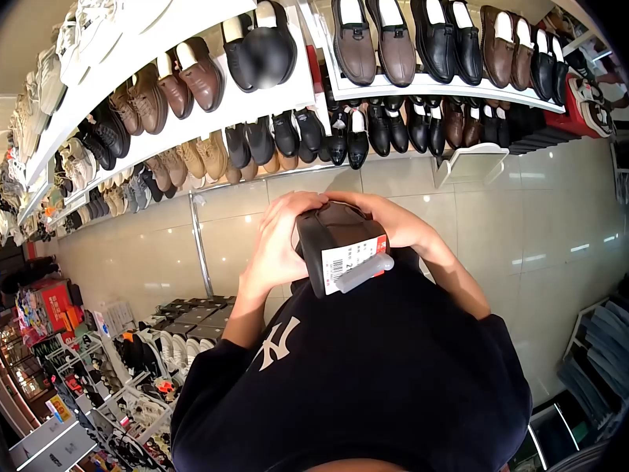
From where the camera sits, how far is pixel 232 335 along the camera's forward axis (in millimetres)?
357

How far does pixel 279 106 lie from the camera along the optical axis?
891mm

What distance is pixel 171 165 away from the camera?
102.0 cm

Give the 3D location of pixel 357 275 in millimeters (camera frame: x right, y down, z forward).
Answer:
(40, 36, 221)

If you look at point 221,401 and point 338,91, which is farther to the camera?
point 338,91

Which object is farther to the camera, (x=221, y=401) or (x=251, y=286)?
(x=251, y=286)

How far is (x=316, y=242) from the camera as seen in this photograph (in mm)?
217

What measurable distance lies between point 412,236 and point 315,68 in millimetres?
859

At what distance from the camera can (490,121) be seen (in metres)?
0.887

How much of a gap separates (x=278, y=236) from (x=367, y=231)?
0.109m

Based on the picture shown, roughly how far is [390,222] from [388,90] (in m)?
0.460

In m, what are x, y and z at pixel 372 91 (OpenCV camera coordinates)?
(0.163, -0.390, 0.554)

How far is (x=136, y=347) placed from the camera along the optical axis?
3.556ft

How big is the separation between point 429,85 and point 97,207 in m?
2.410

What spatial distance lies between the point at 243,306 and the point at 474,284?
369 millimetres

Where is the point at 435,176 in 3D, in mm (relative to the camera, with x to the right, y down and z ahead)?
(756, -370, 1335)

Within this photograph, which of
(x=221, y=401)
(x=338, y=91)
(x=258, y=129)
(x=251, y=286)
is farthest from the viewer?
(x=258, y=129)

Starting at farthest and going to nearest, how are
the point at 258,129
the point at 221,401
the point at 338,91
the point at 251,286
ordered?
the point at 258,129 → the point at 338,91 → the point at 251,286 → the point at 221,401

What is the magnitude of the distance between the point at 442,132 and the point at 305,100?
77.4cm

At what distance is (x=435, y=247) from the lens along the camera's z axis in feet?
1.010

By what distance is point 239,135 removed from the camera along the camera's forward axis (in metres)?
0.937

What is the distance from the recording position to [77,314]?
2.561 meters
